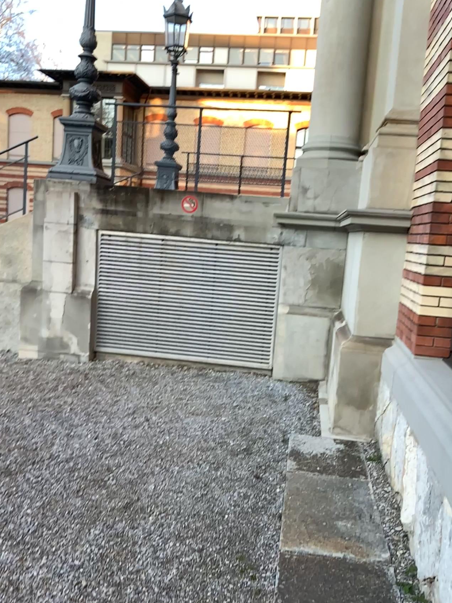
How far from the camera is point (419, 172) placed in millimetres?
3908

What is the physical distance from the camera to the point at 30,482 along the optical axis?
3.67 m

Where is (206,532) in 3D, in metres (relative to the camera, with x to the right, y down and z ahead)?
(-0.11, 1.30, 3.19)

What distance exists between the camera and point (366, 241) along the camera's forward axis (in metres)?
4.91

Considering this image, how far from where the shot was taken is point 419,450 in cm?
293

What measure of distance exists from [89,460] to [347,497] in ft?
5.96

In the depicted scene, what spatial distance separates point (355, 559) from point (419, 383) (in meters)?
1.08

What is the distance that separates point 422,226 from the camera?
154 inches

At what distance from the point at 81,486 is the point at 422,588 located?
209 centimetres

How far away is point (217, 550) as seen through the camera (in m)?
3.01

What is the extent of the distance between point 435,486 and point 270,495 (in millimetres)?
1348

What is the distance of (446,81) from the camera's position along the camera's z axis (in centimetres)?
375

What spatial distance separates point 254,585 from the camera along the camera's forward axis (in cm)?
274

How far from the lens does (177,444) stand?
14.8 ft

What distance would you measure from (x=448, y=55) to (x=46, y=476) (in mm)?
3845

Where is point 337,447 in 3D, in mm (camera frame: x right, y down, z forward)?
(892, 1171, 4554)

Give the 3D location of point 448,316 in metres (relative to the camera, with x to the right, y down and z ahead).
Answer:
(1.48, 0.10, 3.76)
